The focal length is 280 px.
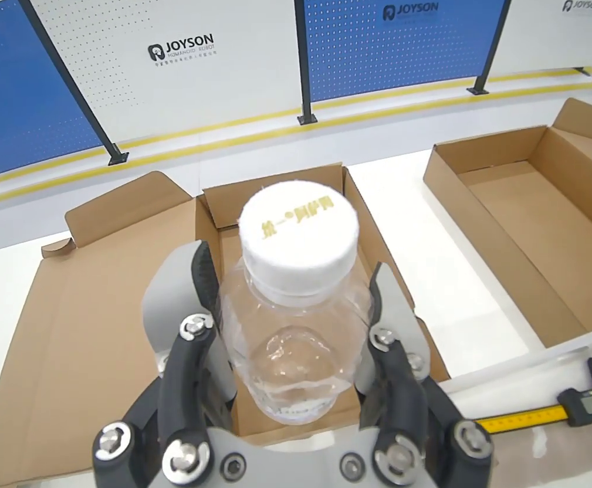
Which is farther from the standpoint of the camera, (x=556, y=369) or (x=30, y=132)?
(x=30, y=132)

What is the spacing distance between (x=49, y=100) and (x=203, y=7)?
3.905 ft

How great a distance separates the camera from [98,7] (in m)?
1.577

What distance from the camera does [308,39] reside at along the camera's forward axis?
1909mm

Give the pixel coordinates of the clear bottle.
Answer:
[290,344]

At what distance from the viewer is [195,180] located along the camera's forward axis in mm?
1921

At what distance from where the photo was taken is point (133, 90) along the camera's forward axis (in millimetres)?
1924

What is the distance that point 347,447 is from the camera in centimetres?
5.8

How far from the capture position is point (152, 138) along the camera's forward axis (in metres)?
2.199

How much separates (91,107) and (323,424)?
8.156ft

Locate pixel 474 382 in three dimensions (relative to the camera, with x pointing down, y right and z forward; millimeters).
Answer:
(104, 136, 197)

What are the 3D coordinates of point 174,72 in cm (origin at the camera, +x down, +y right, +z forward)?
(-111.6, -79.0, 189.8)

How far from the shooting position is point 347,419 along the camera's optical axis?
212mm

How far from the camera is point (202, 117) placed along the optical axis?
214.9 centimetres

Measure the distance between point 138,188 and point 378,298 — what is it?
387 mm

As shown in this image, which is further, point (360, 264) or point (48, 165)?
point (48, 165)

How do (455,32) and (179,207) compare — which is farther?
(455,32)

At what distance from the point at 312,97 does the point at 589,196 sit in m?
2.111
